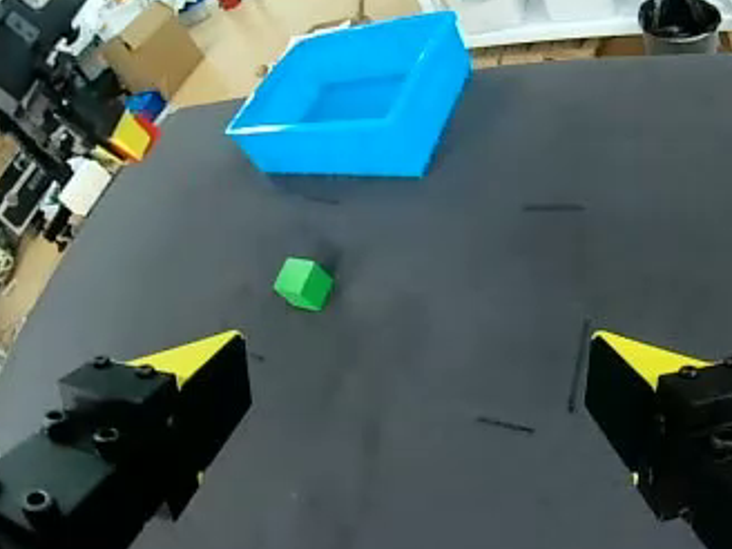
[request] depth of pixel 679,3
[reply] 97.0cm
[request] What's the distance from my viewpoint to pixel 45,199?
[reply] 314.9cm
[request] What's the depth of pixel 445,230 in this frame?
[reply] 36.2cm
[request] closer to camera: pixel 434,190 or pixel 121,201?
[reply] pixel 434,190
